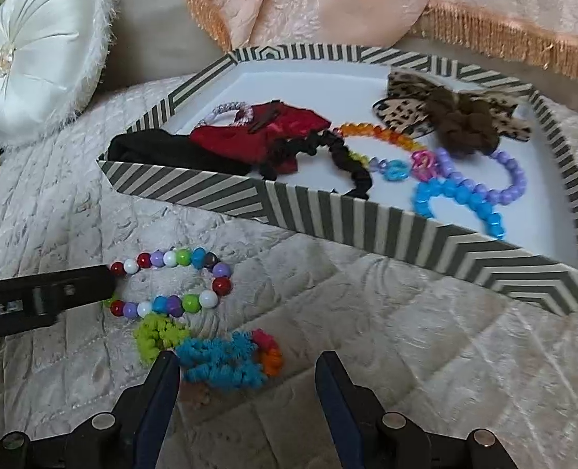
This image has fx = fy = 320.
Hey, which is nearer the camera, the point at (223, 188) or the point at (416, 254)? point at (416, 254)
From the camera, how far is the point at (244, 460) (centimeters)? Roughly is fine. 10
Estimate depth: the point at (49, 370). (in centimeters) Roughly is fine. 13
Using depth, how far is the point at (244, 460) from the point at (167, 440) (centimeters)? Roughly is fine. 4
